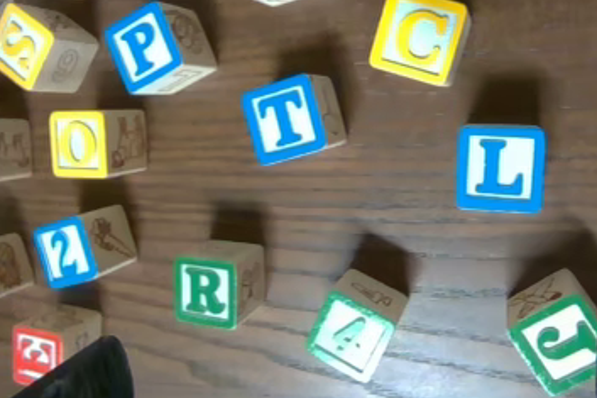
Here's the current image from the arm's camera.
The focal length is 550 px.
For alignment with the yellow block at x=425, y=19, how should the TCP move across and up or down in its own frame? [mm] The gripper should go 26mm to the right and 38mm up.
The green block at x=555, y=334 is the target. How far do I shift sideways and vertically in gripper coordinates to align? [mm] Aligning the claw with the green block at x=555, y=334 in the tool frame takes 74mm to the right and 65mm down.
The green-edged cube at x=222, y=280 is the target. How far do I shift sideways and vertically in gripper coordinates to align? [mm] Move 55mm to the left and 68mm down.
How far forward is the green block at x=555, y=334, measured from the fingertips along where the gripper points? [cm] 8.4cm from the fingertips.
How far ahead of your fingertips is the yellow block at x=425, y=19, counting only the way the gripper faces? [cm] About 13.0cm, forward only.
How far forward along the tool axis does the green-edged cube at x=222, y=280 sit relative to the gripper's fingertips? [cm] Close to 12.0cm.
